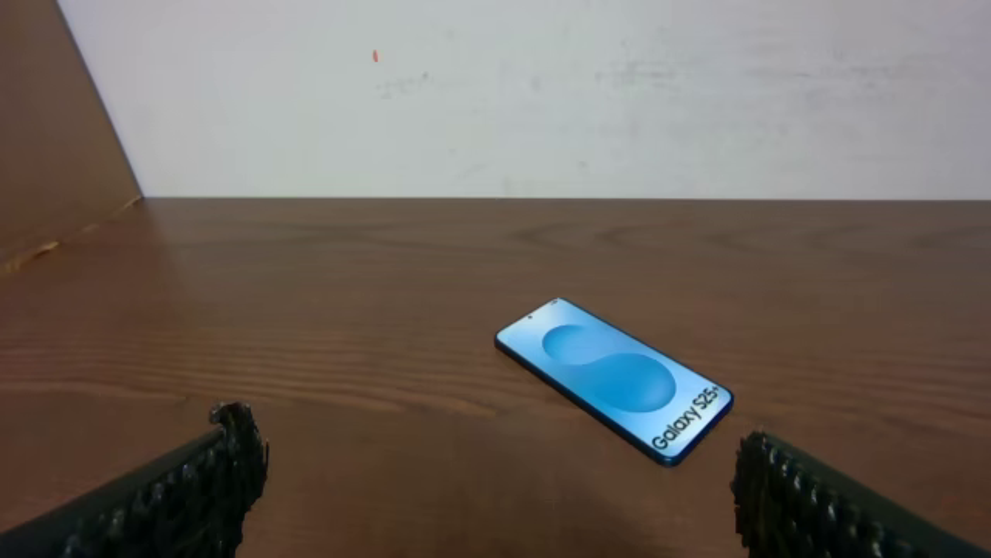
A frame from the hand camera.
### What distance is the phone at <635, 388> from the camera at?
~33 cm

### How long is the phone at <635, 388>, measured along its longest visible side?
~16 cm

